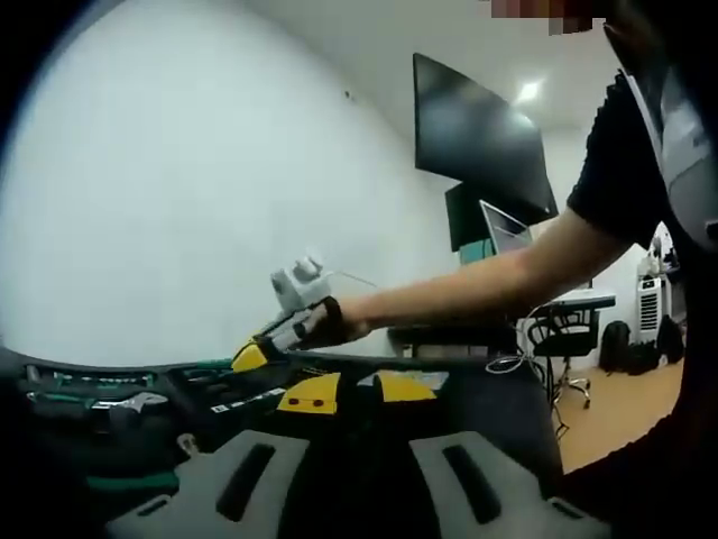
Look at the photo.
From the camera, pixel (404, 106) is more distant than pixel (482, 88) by 111.1 cm.
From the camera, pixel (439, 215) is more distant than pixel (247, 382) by 190.7 cm.
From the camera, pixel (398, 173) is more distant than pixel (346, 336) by 132.3 cm.
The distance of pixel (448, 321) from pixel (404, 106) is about 194.9 cm.
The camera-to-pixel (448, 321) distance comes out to 32.2 cm.
